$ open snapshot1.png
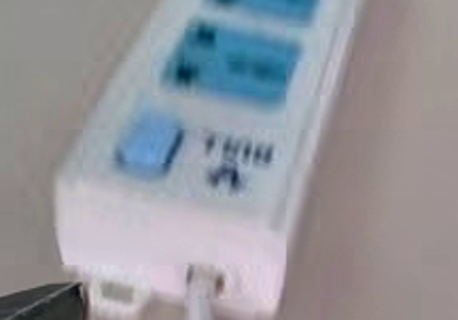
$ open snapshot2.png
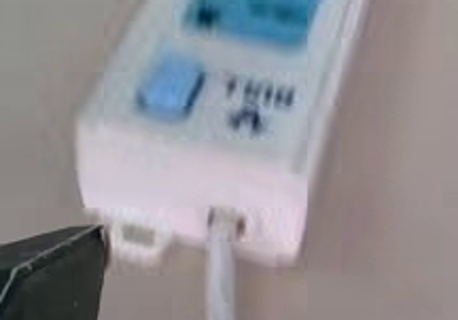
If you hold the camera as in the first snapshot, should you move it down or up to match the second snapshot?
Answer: down
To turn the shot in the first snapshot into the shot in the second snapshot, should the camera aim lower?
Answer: yes
